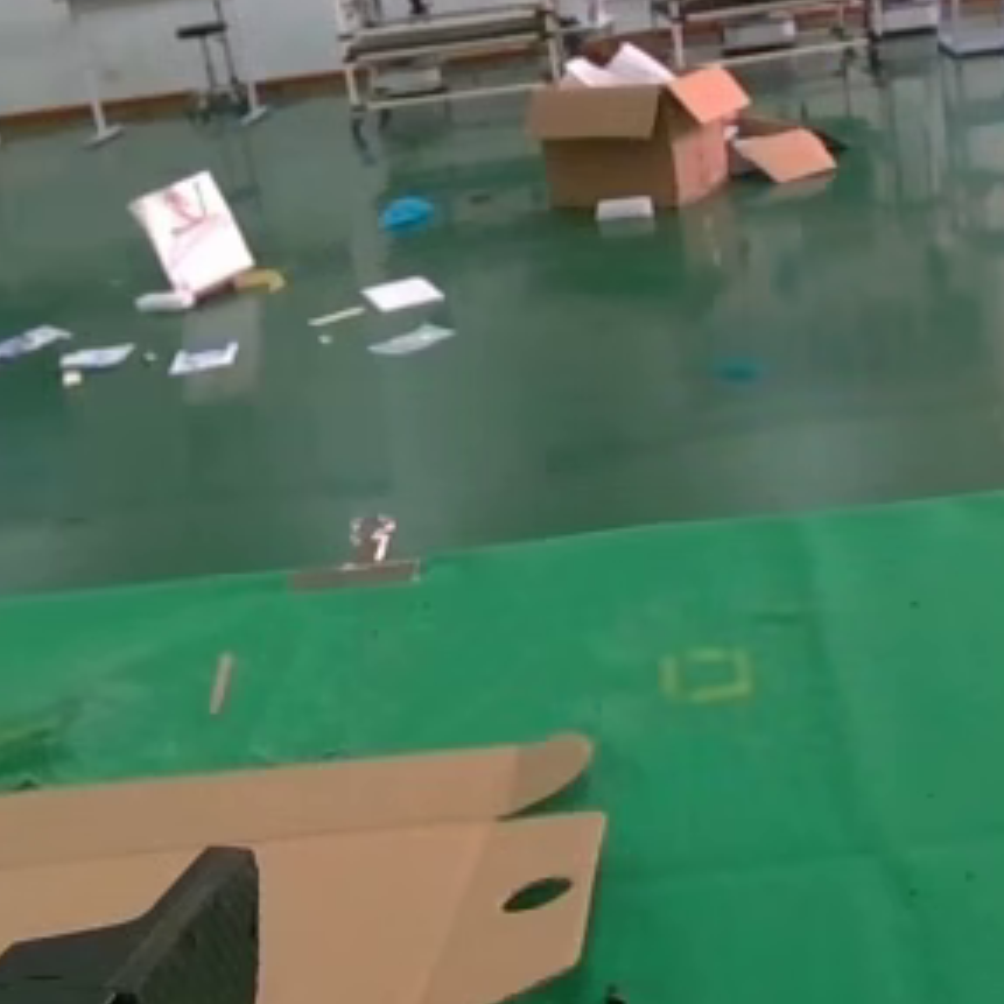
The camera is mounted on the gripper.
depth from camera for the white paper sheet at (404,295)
158.2 inches
